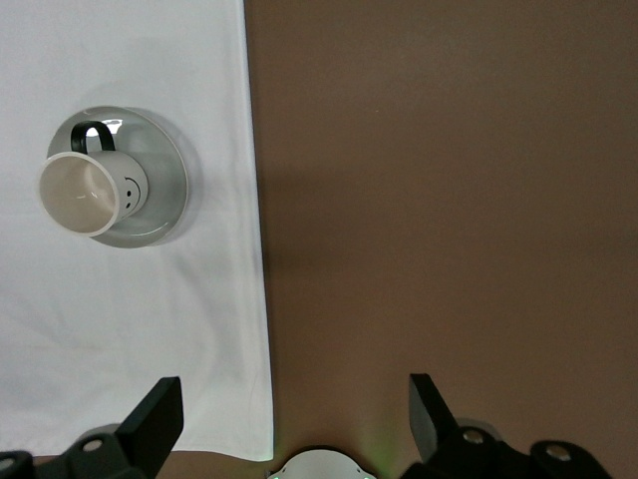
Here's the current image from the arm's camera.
Operator: For alignment with the gray plate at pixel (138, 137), what lateral step should the arm take in millimeters? A rough figure will do. Use a full sentence.
Robot: Relative to the jaws, the side-to-side position of the gray plate is 220 mm to the left.
Operator: Which way to the dark handle from the tool tip, left or right? Use a full sentence.
Robot: In the photo, the dark handle is found to the left of the gripper.
Operator: How much up-down offset separates the dark handle from the TCP's approach line in the tool frame in millimeters? A rough figure will do. Use a full sentence.
Robot: Relative to where the jaws point in the wrist view, the dark handle is 147 mm up.
Operator: camera view, up or down, to get the fingers pointed at the gray plate
Use a full sentence.
Robot: In this camera frame, the fingers aim at the gray plate once they move up.
